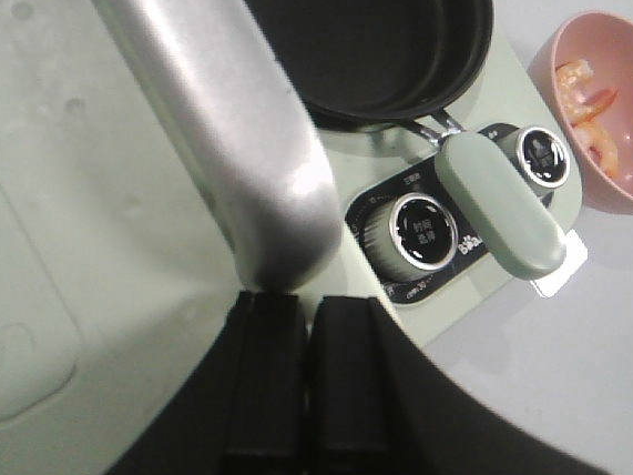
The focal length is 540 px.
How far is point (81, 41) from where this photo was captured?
118mm

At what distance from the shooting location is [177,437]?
70 millimetres

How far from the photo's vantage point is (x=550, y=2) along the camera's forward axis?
0.416 meters

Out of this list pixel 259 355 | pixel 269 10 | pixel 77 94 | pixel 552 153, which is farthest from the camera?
pixel 552 153

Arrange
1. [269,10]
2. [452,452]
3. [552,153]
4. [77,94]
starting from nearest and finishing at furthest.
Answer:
[452,452]
[77,94]
[269,10]
[552,153]

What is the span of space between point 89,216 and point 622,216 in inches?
14.78

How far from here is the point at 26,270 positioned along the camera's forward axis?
0.373 feet

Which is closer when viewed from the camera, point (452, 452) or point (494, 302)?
point (452, 452)

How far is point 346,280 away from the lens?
0.403ft

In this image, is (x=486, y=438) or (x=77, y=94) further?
(x=77, y=94)

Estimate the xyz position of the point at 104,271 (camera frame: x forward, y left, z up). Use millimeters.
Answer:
(118, 46, -7)

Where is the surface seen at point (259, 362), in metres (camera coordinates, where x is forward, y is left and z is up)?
(0.088, 0.009, -0.020)

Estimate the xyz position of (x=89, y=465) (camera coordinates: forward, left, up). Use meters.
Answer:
(0.112, 0.046, -0.045)

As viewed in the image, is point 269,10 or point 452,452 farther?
point 269,10

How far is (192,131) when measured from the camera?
94 mm

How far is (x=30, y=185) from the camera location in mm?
115

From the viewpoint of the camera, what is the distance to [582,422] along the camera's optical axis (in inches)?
12.73

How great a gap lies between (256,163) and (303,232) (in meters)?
0.014

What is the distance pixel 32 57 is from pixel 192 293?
0.061m

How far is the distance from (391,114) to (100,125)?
126mm

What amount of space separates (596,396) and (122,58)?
1.075 ft

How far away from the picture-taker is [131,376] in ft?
0.386

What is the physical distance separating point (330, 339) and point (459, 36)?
8.27 inches
